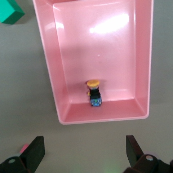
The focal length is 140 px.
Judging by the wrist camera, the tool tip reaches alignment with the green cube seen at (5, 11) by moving up.
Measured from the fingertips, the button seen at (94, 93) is 26.4 centimetres away.
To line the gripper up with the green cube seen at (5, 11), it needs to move 19.9 centimetres to the left.
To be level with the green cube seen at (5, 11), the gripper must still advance 19.3 centimetres.
